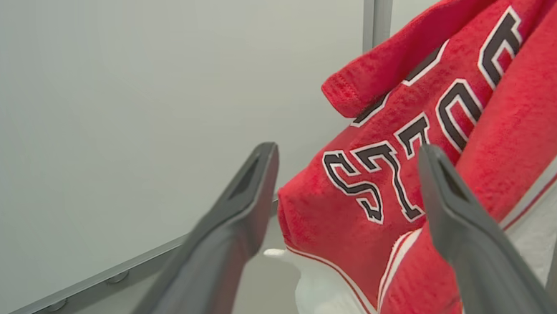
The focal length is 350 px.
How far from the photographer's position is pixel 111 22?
48.9cm

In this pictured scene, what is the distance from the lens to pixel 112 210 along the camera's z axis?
61.4 cm

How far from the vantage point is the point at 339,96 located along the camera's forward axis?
0.216 metres

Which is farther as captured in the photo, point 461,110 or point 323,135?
point 323,135

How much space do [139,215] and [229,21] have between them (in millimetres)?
358

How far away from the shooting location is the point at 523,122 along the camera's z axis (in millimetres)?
133

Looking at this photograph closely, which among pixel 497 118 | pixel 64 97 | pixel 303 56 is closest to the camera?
pixel 497 118

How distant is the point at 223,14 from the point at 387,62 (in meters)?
0.420

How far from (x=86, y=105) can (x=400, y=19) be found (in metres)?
0.613

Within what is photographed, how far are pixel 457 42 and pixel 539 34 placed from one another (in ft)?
0.123

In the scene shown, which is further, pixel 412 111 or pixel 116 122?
pixel 116 122

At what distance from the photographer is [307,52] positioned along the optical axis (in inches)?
25.61

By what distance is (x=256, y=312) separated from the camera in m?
0.589

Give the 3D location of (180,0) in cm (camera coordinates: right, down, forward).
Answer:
(-13.8, -22.4, 51.4)

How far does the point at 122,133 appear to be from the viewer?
565 mm

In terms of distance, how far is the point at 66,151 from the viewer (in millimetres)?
538

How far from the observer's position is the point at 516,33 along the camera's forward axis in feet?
0.482

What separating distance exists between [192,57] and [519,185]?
51.3 centimetres

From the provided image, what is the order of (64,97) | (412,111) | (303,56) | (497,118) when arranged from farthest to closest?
(303,56) > (64,97) > (412,111) > (497,118)

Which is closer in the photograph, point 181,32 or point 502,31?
point 502,31

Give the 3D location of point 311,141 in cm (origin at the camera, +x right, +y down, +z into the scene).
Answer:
(7.3, -3.3, 75.2)

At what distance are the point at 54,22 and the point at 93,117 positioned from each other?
0.435ft

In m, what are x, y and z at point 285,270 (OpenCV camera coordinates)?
(0.015, 0.206, 0.653)
